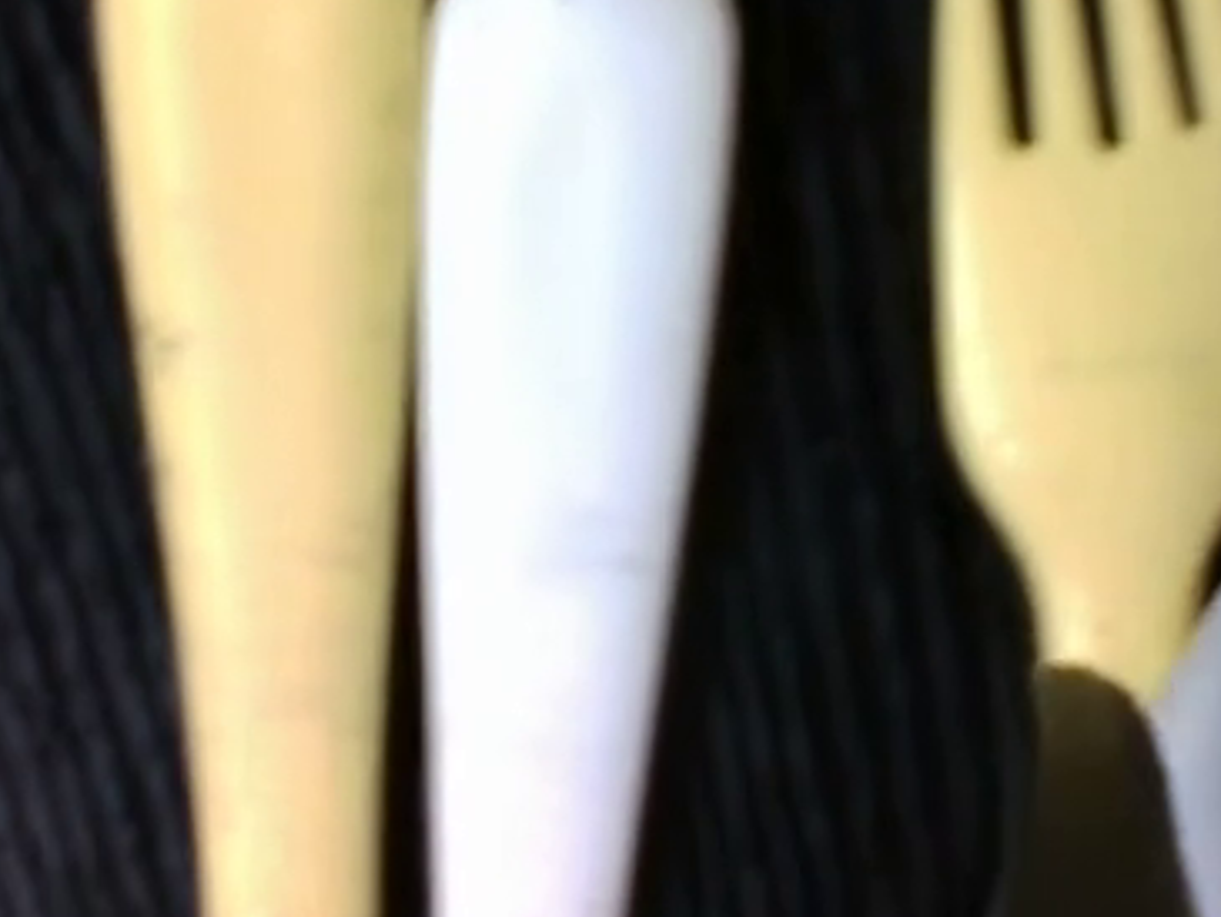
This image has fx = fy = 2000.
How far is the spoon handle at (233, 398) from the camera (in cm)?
14.6
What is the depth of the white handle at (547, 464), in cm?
14.9
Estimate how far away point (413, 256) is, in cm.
14.2
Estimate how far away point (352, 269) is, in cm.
14.1
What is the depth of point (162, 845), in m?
0.156
